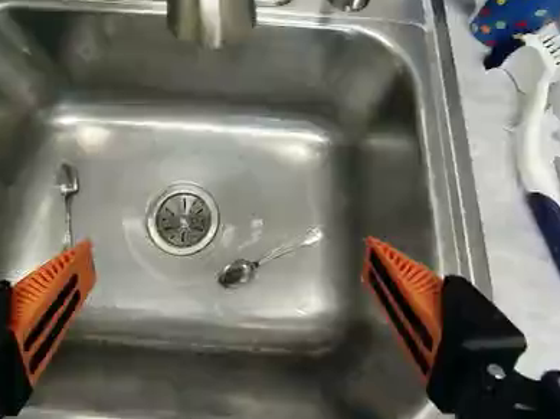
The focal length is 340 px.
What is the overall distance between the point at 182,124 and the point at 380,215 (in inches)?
12.83

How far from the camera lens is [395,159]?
42.9 cm

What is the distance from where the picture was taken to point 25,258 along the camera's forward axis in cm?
45.1

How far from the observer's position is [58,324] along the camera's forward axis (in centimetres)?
14.1

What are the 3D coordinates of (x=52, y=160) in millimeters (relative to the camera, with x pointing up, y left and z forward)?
(75, 358, 492)

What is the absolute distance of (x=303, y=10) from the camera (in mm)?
398

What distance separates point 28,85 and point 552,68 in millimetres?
656

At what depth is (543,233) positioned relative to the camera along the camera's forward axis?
1.240 ft

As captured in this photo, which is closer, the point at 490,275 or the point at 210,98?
the point at 490,275

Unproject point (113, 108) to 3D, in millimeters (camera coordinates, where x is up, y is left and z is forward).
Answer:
(162, 270, 511)

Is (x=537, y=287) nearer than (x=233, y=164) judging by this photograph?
Yes

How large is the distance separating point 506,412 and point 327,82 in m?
0.446

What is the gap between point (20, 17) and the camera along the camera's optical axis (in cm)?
35.0

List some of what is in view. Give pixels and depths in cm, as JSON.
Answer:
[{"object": "drain", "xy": [182, 221], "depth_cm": 53.3}, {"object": "brush", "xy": [543, 157], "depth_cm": 38.5}, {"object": "sink", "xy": [256, 157], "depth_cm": 56.0}]

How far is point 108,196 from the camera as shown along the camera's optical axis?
0.514 m

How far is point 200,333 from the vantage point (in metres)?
0.489

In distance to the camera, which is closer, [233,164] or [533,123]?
[533,123]

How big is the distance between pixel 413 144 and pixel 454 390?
1.023 ft
